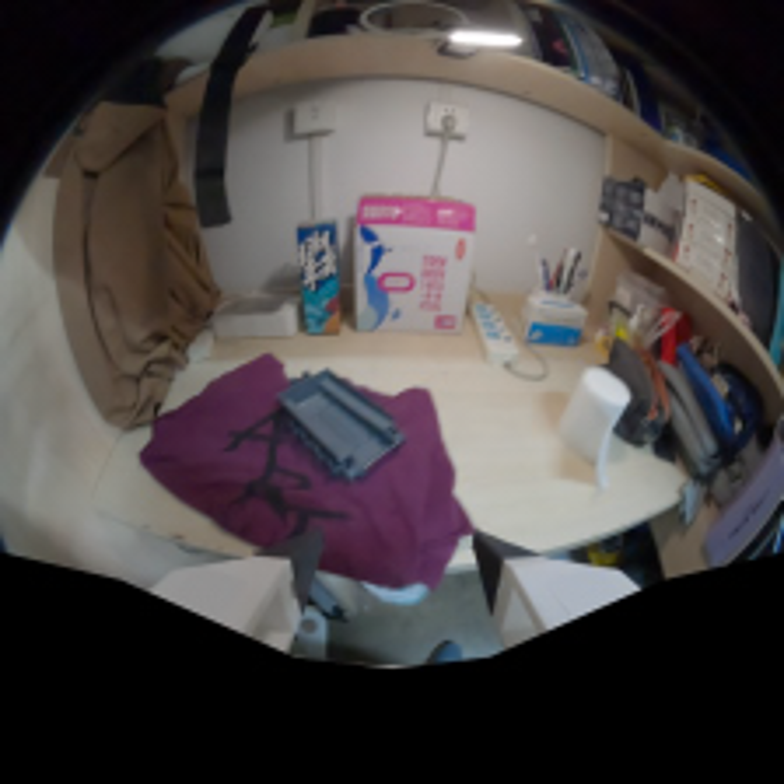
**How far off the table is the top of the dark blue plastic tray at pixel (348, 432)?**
4.9 centimetres

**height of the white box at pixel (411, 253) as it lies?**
26.7 centimetres

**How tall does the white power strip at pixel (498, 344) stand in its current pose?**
3.5 centimetres

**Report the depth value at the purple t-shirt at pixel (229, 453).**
36.8 centimetres

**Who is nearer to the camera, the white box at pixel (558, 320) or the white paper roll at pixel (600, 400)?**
the white paper roll

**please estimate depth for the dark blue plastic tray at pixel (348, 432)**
39.7 centimetres

